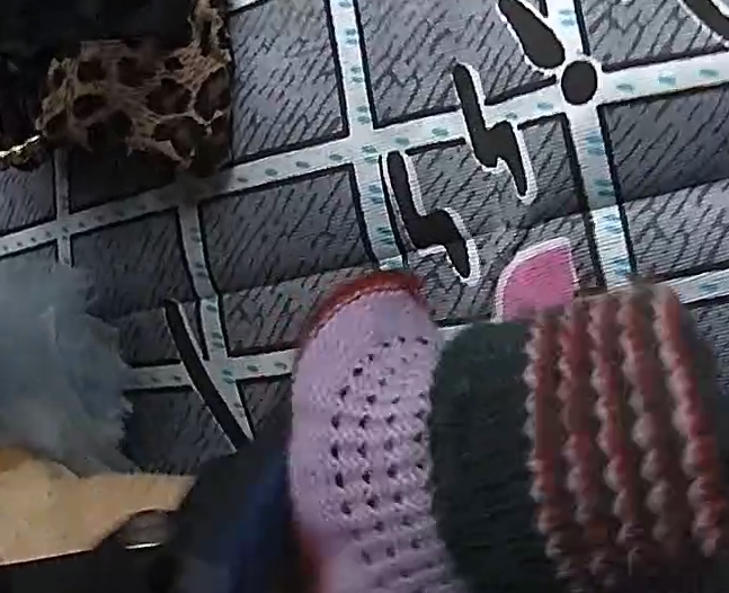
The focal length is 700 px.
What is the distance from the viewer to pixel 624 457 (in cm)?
7.6

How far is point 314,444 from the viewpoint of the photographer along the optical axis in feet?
0.31

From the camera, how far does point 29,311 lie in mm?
135

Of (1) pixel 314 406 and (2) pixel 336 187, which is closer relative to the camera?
(1) pixel 314 406

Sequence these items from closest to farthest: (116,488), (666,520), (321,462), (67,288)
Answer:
(666,520) → (321,462) → (116,488) → (67,288)

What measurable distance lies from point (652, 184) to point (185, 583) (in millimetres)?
95

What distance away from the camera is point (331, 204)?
0.13 m

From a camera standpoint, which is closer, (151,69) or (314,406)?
(314,406)

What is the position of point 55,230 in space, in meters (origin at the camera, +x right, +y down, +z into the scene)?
(-0.080, -0.014, 0.165)

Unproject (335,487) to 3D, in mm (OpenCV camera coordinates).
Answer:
(-5, 26, 93)

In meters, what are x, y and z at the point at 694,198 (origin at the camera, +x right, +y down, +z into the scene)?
(0.056, -0.016, 0.109)

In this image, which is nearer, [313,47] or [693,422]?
[693,422]

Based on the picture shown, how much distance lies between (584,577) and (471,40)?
91 millimetres

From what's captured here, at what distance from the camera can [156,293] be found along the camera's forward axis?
6.04 inches

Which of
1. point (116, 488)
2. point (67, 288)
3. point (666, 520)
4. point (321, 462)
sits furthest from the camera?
point (67, 288)

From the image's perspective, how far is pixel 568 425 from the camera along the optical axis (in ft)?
0.26

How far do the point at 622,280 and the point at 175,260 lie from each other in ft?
0.31

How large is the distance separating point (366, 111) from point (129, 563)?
88 millimetres

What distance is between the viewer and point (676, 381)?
7.8cm

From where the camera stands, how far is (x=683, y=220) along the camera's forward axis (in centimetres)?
10.9

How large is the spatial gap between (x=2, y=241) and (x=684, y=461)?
175 millimetres

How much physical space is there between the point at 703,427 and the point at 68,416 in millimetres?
118

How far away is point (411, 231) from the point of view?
128mm
